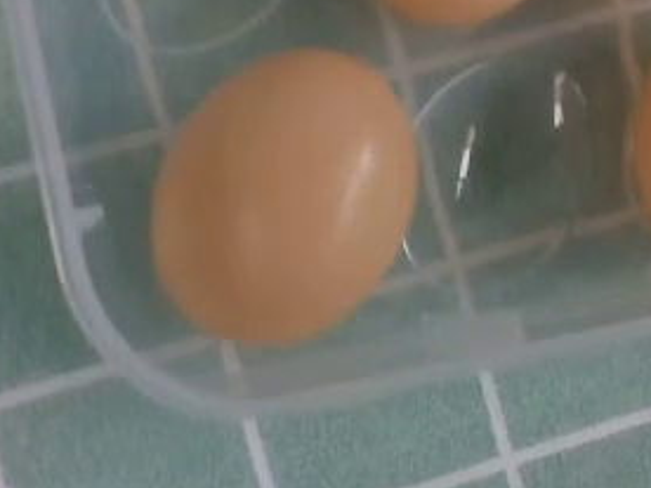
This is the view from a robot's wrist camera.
Where along the depth axis is the corner egg at (288, 196), counting from the camera?
Answer:
The corner egg at (288, 196) sits about 23.8 centimetres away.
How far does pixel (251, 387) lie from the point of view of this shot?
Answer:
Estimated at 27.4 centimetres.
Give me the range from the camera to pixel (626, 430).
Answer:
The depth is 28.8 centimetres.
distance from camera to pixel (86, 482)?
Answer:
Roughly 26.8 centimetres.
How long would a straight line from pixel (251, 387) to pixel (86, 482) be?
Answer:
It comes to 3.6 centimetres.
how far away is pixel (93, 22) from the corner egg at (288, 196)
Answer:
The distance is about 6.3 centimetres.
Distance of pixel (380, 411) from the lens?
Answer:
Roughly 28.0 centimetres.
